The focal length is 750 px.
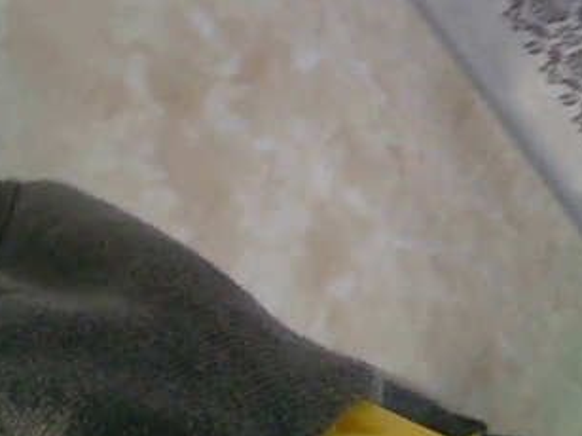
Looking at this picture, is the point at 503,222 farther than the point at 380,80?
Yes

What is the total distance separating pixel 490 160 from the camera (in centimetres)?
58.6

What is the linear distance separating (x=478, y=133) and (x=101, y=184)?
1.098ft

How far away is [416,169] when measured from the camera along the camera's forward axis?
51.3 centimetres

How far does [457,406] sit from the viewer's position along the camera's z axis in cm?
51.2

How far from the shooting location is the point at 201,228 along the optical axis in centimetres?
38.0

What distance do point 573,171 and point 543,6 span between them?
180mm

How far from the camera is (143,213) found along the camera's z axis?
0.355 m

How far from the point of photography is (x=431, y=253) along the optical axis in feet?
1.684

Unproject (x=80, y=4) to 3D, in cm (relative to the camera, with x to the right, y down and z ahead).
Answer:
(-9.9, -10.1, 34.4)

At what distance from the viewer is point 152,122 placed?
366 mm

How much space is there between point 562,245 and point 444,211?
0.569 ft

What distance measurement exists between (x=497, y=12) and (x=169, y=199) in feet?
1.063

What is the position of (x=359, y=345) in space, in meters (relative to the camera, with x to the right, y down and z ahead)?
(0.040, 0.075, 0.451)

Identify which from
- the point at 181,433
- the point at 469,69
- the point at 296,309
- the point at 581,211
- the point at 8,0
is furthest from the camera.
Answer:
the point at 581,211

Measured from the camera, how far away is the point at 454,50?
0.571 metres

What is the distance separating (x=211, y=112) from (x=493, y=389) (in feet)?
0.986

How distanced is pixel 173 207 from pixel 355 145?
0.148m

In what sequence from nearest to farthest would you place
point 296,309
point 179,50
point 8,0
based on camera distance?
point 8,0
point 179,50
point 296,309

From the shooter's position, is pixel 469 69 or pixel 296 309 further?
pixel 469 69

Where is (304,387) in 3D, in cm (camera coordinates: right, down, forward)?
(0.1, 1.8, 8.1)

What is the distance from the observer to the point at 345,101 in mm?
471
